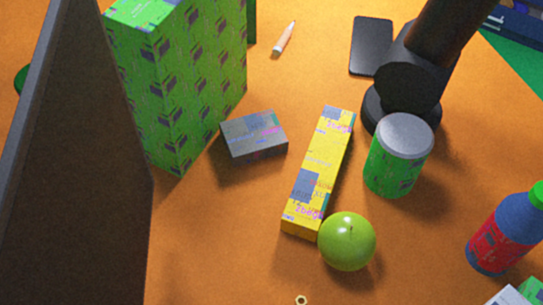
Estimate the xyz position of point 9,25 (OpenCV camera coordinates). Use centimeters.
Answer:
(-48.7, -23.6, 89.0)

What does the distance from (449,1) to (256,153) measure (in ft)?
1.068

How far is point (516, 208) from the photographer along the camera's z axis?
55.0cm

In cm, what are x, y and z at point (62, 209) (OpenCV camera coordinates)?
(-12.3, 3.3, 28.5)

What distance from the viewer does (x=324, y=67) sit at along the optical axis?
0.850m

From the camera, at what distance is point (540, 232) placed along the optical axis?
0.546m

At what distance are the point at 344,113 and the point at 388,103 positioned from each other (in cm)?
7.2

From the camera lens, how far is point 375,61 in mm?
850

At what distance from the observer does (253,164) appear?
28.88 inches

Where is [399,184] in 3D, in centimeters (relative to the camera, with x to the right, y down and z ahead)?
(17.3, 4.3, 67.0)

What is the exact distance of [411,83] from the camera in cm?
65.4

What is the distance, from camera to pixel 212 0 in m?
0.575

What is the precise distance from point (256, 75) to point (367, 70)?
19.1 cm

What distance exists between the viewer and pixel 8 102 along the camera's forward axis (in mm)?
788

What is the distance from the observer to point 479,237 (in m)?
0.622

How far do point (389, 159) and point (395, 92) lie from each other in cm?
10.5
